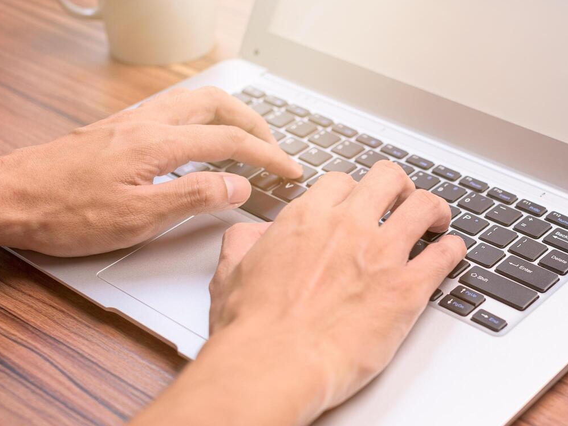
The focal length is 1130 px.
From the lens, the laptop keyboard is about 66 cm away.
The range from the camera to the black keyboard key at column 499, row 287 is 60 cm.
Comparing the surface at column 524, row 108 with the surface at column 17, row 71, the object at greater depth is the surface at column 17, row 71.
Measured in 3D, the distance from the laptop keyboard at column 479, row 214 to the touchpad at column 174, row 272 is 18 cm.
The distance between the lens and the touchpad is 62 cm.
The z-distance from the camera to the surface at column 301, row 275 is 56 cm.
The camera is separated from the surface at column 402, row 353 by 57 cm.
